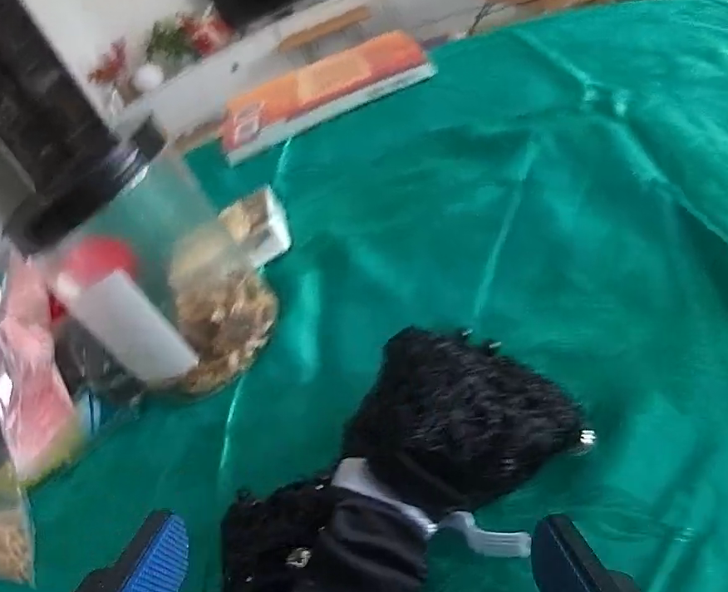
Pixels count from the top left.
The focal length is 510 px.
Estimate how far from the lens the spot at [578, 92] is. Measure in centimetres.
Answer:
31.3 cm
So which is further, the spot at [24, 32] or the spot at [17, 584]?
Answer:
the spot at [24, 32]
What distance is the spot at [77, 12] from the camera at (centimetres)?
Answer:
242.6 cm
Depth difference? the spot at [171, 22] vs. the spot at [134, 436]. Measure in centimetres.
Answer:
231.7 cm
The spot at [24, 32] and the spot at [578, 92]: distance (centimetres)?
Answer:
343.6 cm
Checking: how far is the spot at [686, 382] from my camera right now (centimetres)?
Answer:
13.9 cm
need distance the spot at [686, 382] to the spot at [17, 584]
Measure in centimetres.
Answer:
31.4 cm
